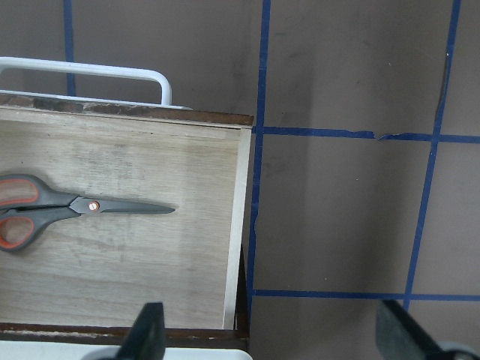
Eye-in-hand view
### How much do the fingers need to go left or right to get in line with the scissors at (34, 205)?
Something like 0.218 metres to the left.

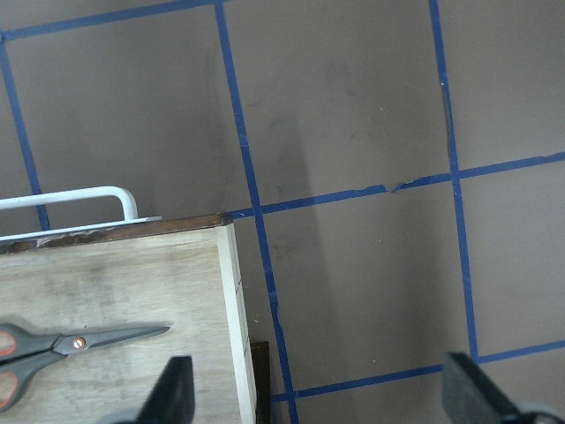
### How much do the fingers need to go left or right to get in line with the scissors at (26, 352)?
Something like 0.239 metres to the left.

